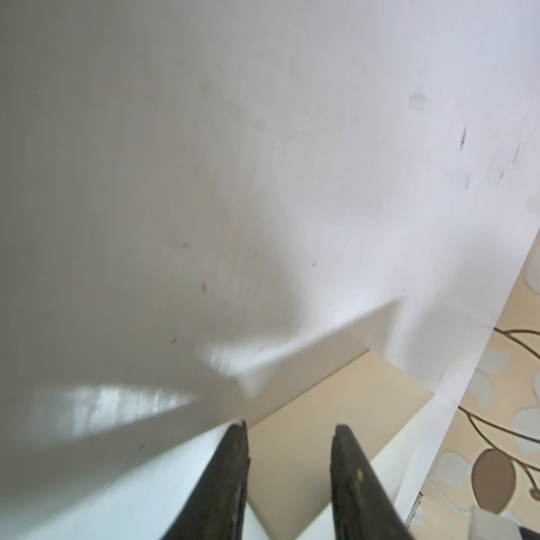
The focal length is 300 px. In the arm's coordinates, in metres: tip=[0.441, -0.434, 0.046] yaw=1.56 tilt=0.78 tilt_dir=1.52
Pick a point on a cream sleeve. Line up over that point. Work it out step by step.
Cream sleeve: at (303, 457)
Spot straight below the gripper: (255, 403)
Gap right in the image ≈ 0.005 m
Gap up in the image ≈ -0.014 m
Image right, in the arm's axes = (cos(yaw), sin(yaw)) = (cos(1.56), sin(1.56)) = (0.011, 1.000)
Image up, in the arm's axes = (-sin(yaw), cos(yaw)) = (-1.000, 0.011)
Move = gap right × image right + gap up × image up = 0.005 × (0.011, 1.000) + (-0.014) × (-1.000, 0.011) = (0.014, 0.005) m
New position = tip + move = (0.441, -0.434) + (0.014, 0.005) = (0.455, -0.429) m
Distance to move = √(0.014² + 0.005²) = 0.015 m
Lined up already (within 0.02 m)? 0.015 < 0.02, so yes
